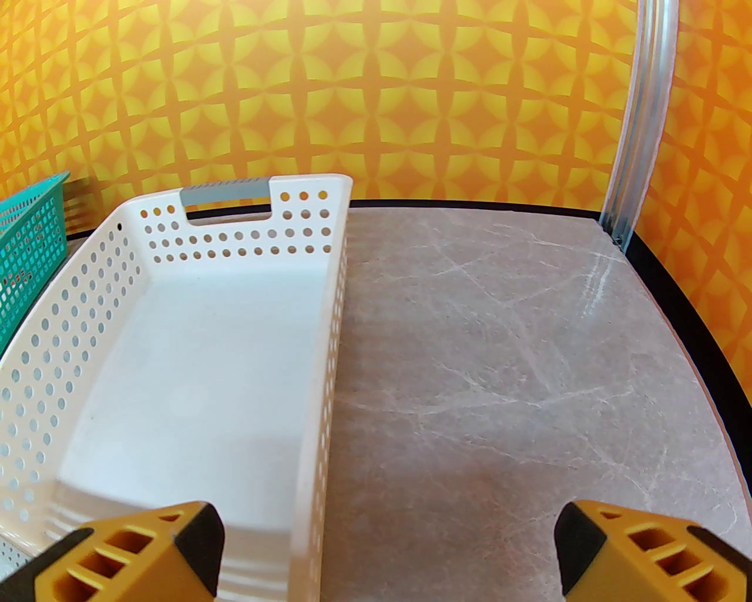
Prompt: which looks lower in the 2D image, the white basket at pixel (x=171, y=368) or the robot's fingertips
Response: the robot's fingertips

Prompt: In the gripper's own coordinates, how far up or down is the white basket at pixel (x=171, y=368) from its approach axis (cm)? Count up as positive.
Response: -6

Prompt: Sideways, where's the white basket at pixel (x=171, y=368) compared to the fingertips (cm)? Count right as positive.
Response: -15

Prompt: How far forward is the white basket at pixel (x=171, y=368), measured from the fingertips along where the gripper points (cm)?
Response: 15

